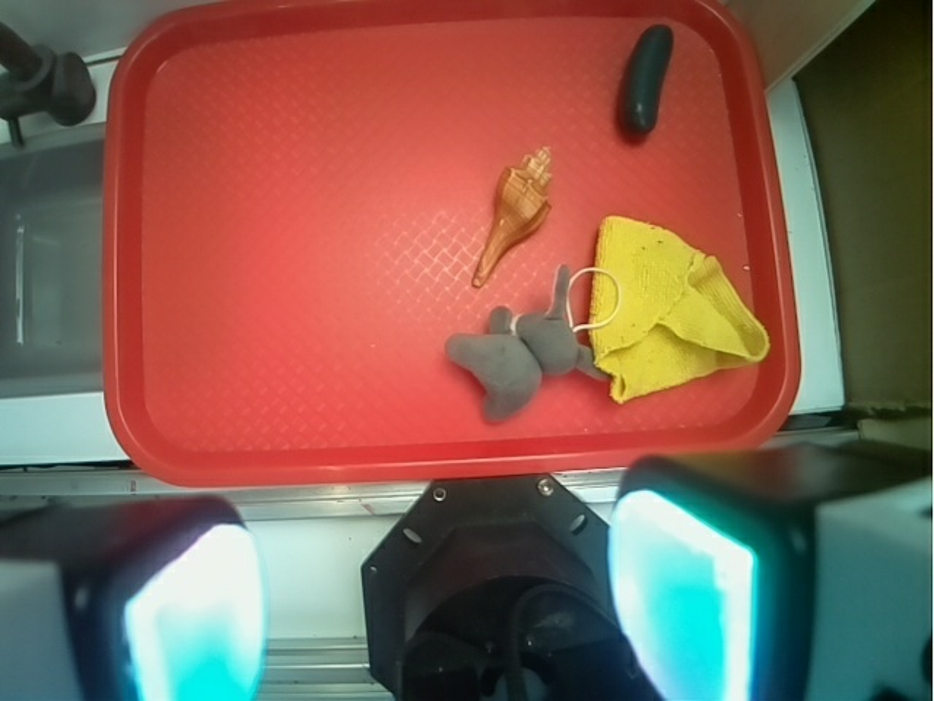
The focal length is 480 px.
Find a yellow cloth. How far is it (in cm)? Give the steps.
Position in the image: (682, 327)
Opposite edges: (643, 222), (690, 378)
Apparent size = sqrt((690 - 643)**2 + (378 - 222)**2) = 163 px
True size ~ 9.4 cm
Depth = focal length * true size / apparent size = 480 * 9.4 / 163 = 27.7 cm
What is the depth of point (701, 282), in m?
0.27
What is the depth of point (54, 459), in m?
0.31
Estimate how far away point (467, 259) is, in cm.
29.4
